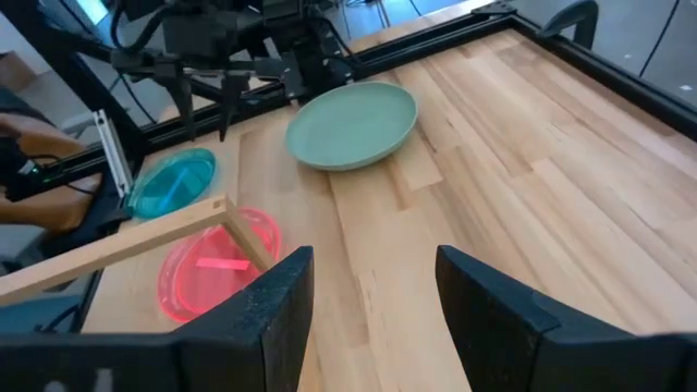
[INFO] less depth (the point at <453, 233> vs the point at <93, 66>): the point at <453, 233>
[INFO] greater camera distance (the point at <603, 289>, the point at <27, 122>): the point at <27, 122>
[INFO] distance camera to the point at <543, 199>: 0.37 metres
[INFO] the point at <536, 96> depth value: 0.49 metres
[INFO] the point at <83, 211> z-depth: 1.06 metres
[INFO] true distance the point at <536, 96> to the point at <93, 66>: 0.67 metres
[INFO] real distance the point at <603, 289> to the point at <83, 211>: 1.27 metres
